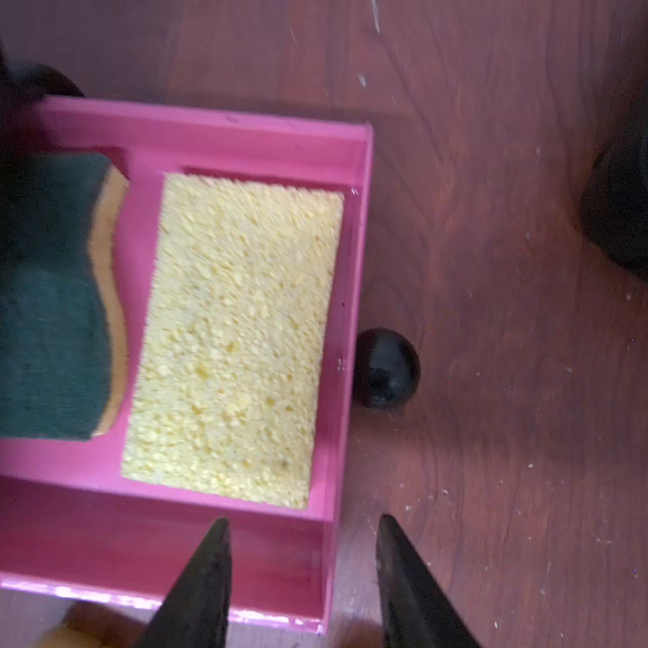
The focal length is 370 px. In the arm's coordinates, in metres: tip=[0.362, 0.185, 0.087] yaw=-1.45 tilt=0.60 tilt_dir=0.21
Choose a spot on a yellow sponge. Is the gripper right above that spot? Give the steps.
Yellow sponge: at (219, 436)
Going straight down, the gripper lands at: (317, 478)
Offset right in the picture ≈ -0.039 m
Offset up in the picture ≈ 0.017 m
Picture right, in the arm's axes = (cos(yaw), sin(yaw)) = (cos(-1.45), sin(-1.45)) = (0.121, -0.993)
Picture up, in the arm's axes = (-sin(yaw), cos(yaw)) = (0.993, 0.121)
Move = offset right × picture right + offset up × picture up = -0.039 × (0.121, -0.993) + 0.017 × (0.993, 0.121) = (0.012, 0.041) m
Target = tip + move = (0.362, 0.185) + (0.012, 0.041) = (0.374, 0.226) m
Distance to move = √(0.012² + 0.041²) = 0.043 m
Lined up (within 0.02 m)? 0.043 ≥ 0.02, so no
